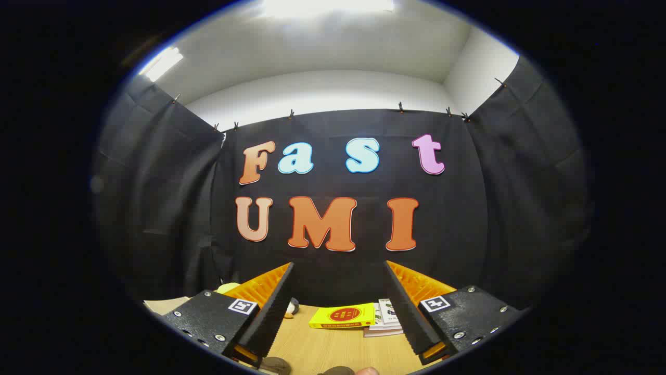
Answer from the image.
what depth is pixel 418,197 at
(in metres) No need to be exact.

0.81

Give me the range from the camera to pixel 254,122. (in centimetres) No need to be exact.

123

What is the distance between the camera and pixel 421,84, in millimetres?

1660

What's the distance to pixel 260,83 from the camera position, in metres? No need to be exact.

1.82

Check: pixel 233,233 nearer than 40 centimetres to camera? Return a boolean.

false

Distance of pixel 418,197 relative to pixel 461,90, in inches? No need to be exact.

87

